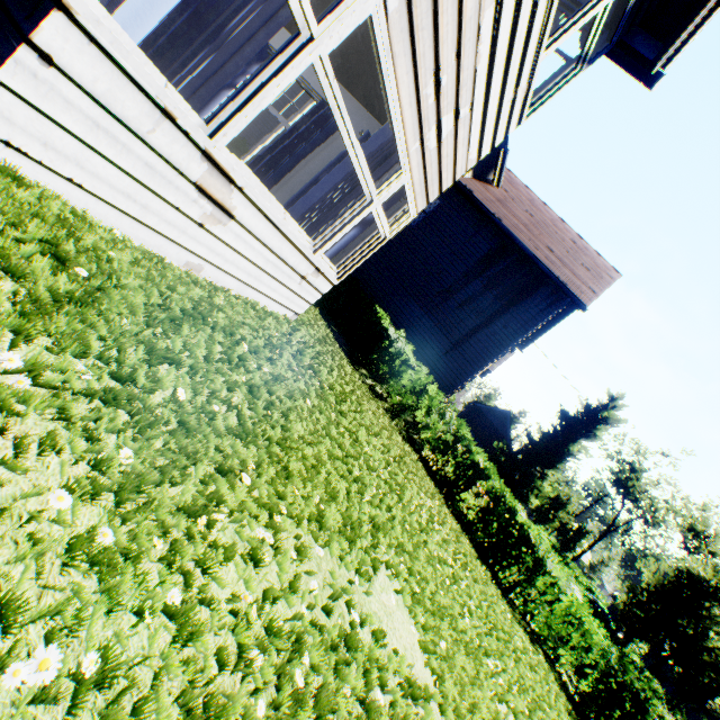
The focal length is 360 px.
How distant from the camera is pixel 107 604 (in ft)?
4.16

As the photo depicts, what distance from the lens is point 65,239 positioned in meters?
2.01

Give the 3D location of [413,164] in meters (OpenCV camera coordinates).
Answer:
(0.64, -2.35, 4.34)

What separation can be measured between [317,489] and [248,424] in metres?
0.94

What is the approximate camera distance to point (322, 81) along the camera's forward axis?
278 centimetres

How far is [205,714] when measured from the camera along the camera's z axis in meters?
1.33

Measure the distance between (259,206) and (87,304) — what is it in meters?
1.92

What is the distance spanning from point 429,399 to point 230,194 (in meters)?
7.76

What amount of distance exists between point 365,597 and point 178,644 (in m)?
1.80

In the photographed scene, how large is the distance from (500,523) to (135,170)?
10.0m

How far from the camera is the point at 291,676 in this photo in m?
1.72

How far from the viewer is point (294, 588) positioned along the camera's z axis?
215cm

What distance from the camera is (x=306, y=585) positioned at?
2.33 metres

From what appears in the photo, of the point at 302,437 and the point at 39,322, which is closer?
the point at 39,322

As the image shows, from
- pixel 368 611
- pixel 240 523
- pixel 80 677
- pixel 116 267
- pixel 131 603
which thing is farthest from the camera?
pixel 368 611

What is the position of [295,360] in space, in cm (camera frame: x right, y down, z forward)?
(-82, 1, 459)

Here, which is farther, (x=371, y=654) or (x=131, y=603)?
(x=371, y=654)

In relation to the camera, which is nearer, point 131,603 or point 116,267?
point 131,603

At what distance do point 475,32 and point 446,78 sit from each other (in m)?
0.39

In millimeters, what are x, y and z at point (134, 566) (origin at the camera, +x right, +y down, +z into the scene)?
(-880, 805, 1404)

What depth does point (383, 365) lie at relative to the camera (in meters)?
10.2

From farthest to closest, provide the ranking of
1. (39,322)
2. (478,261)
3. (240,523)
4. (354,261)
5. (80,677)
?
1. (478,261)
2. (354,261)
3. (240,523)
4. (39,322)
5. (80,677)

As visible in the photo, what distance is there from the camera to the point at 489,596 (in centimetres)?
676
